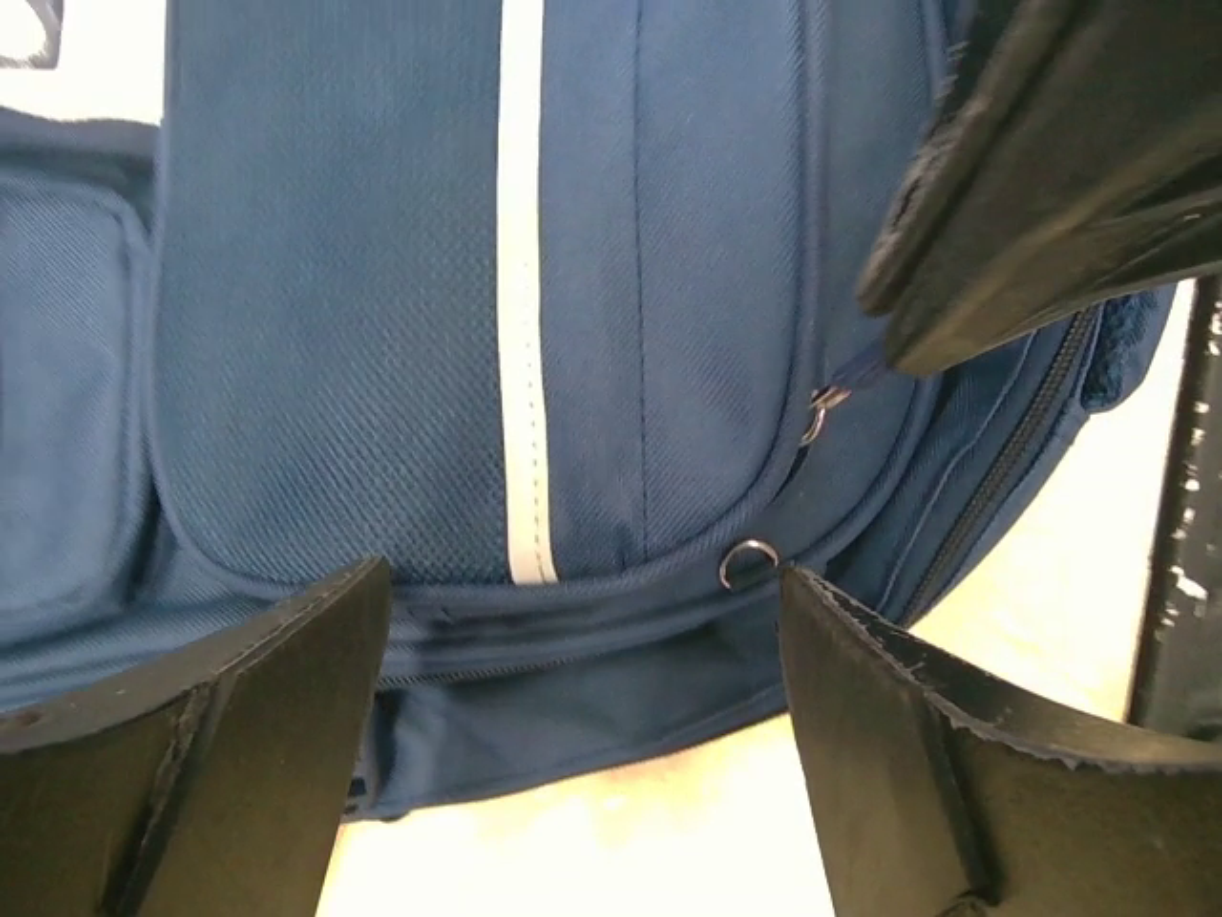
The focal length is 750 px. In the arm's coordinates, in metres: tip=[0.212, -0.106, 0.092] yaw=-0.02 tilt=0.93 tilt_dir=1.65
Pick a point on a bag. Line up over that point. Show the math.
Bag: pixel (468, 297)
Spot straight below the gripper: (595, 581)
Error right in the picture ~ -0.027 m
Error up in the picture ~ 0.063 m
Picture right, in the arm's axes = (cos(yaw), sin(yaw)) = (cos(-0.02), sin(-0.02)) = (1.000, -0.020)
Picture up, in the arm's axes = (-sin(yaw), cos(yaw)) = (0.020, 1.000)
Move = error right * picture right + error up * picture up = -0.027 * (1.000, -0.020) + 0.063 * (0.020, 1.000) = (-0.026, 0.064) m
New position = tip + move = (0.212, -0.106) + (-0.026, 0.064) = (0.186, -0.042) m
Length of the move = sqrt((-0.026)**2 + 0.064**2) = 0.069 m
Lined up to begin with (within 0.02 m)? 0.069 >= 0.02, so no
